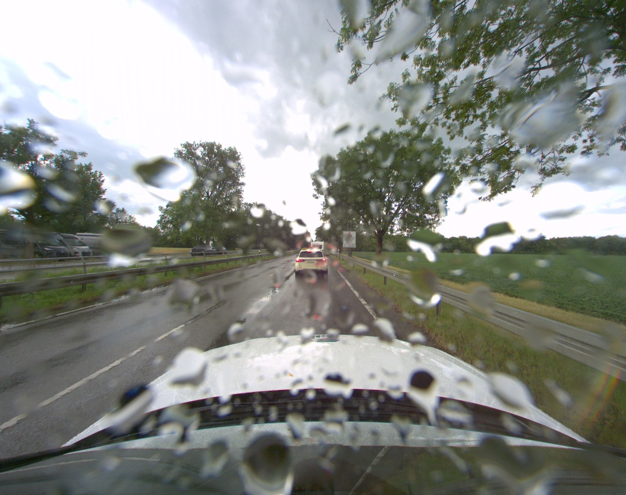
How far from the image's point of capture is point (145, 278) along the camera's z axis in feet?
36.1

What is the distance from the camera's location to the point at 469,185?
8.44 m

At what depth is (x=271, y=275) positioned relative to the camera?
509 inches

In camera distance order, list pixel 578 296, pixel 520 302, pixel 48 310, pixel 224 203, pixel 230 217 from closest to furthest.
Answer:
pixel 48 310 → pixel 520 302 → pixel 578 296 → pixel 224 203 → pixel 230 217

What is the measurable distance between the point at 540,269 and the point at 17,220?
64045 mm

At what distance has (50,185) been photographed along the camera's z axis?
1742 cm

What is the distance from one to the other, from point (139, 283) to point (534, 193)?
49.2 ft

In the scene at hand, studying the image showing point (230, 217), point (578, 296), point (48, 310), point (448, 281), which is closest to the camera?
point (48, 310)

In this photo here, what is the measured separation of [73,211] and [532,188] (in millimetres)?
29594

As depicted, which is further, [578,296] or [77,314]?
[578,296]

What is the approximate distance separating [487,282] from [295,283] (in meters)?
15.3

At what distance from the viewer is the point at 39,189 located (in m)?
16.0

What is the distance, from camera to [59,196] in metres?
16.7

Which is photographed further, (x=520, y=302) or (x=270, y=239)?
(x=270, y=239)

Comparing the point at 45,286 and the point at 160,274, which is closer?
the point at 45,286

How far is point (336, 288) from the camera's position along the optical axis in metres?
8.65

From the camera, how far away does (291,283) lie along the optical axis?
1016 cm

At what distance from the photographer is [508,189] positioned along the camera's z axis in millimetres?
8358

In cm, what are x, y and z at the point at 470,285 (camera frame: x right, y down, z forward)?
(1106, 280, 1688)

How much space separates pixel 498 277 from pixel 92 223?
159 ft

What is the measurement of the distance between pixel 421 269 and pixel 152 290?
2713 cm

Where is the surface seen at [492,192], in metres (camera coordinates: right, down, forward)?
(5.64, -1.69, 7.53)

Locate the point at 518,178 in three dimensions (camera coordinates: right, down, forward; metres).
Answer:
(6.49, -2.16, 7.57)
